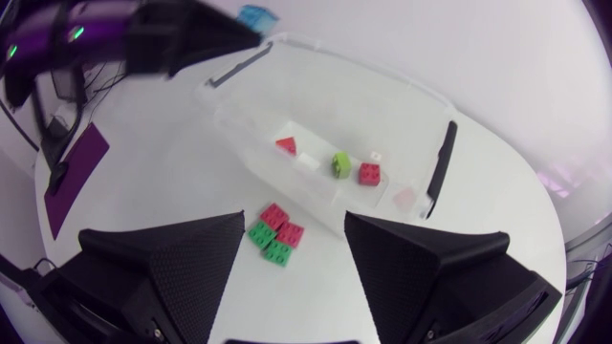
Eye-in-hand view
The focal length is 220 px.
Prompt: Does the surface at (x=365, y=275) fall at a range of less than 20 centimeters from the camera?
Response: Yes

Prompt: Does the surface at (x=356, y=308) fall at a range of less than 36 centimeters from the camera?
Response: Yes

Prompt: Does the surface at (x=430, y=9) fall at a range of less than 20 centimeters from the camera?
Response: No

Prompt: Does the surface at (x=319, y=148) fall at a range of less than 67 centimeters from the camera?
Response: Yes

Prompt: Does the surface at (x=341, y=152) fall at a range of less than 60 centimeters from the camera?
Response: Yes

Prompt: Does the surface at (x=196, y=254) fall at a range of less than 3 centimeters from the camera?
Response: No

